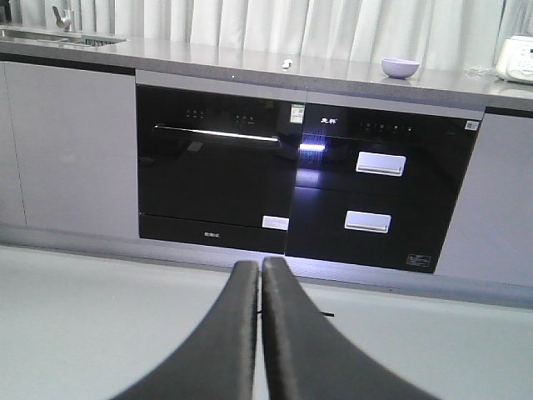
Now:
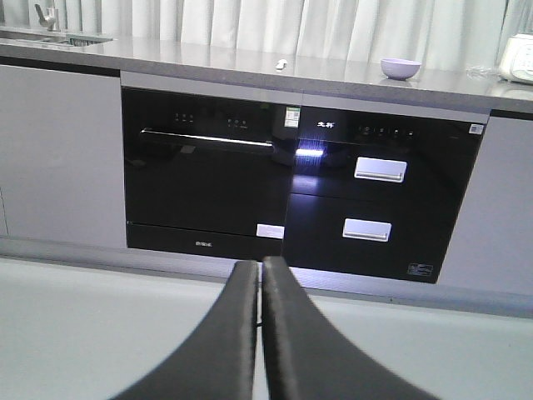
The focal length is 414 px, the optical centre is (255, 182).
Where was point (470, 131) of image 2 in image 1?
[466, 127]
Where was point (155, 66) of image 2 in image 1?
[168, 65]
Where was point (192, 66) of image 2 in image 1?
[203, 65]
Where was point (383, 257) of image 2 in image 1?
[383, 248]
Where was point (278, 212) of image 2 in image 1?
[283, 204]
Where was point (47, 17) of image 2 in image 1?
[63, 19]
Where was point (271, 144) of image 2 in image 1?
[277, 139]
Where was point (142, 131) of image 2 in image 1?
[156, 126]
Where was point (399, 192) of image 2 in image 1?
[398, 185]
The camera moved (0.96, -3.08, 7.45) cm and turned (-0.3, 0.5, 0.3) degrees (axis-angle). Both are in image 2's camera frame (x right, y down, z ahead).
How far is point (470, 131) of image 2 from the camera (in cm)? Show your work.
Same point in image 1: (466, 127)
Lens distortion: small
With the camera's turn undone = (466, 127) rotated by (0.3, -0.5, -0.3) degrees = (461, 124)
Parallax in x = 461 - 470 = -9 px, too small to triangulate
Depth ≈ 132.5 cm
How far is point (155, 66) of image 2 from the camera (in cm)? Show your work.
Same point in image 1: (168, 65)
Lens distortion: small
With the camera's turn undone = (168, 65) rotated by (0.3, -0.5, -0.3) degrees = (163, 63)
Parallax in x = 163 - 155 = 8 px, too small to triangulate
Depth ≈ 130.2 cm
